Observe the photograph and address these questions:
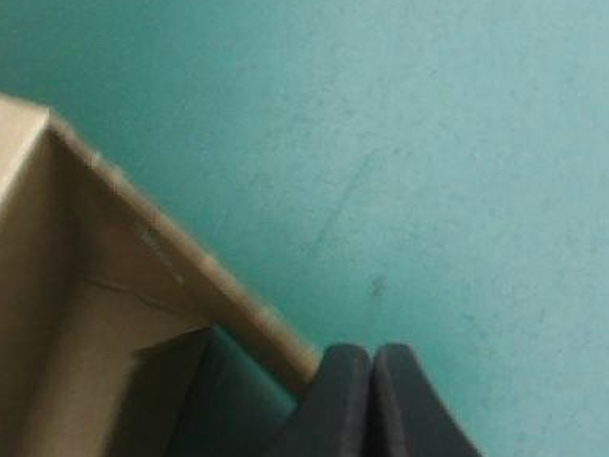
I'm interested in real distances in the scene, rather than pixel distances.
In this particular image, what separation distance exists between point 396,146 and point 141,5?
0.413ft

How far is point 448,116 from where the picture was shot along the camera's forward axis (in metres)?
0.321

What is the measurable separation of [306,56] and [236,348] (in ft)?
0.411

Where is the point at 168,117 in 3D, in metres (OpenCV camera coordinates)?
(-0.057, -0.047, 0.335)

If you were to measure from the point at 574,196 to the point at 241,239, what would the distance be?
13.8 cm

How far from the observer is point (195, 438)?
12.49 inches

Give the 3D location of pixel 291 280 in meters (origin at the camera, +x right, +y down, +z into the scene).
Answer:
(-0.005, 0.021, 0.323)

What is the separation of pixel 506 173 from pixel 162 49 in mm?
155

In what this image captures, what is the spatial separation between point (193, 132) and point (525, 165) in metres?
0.140

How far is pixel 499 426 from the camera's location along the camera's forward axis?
12.10 inches

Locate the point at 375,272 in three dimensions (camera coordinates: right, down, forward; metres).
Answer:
(0.029, 0.018, 0.319)

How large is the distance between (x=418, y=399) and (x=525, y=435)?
0.227 metres

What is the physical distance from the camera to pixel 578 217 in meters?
0.311

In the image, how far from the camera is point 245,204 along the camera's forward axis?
0.328m

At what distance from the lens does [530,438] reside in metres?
0.305

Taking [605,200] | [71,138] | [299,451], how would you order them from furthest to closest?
[605,200], [71,138], [299,451]

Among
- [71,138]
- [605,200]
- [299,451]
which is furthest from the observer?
[605,200]

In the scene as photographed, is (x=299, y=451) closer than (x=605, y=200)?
Yes

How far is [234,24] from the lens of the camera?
0.335 metres

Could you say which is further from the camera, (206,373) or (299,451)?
(206,373)

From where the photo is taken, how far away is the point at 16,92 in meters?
0.343

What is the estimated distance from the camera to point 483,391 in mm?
310

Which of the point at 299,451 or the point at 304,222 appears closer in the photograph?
the point at 299,451
